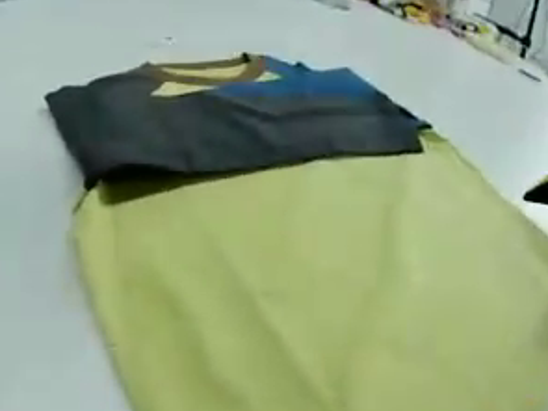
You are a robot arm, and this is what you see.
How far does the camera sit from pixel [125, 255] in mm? 188
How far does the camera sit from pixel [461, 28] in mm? 1448
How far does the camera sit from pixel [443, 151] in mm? 367
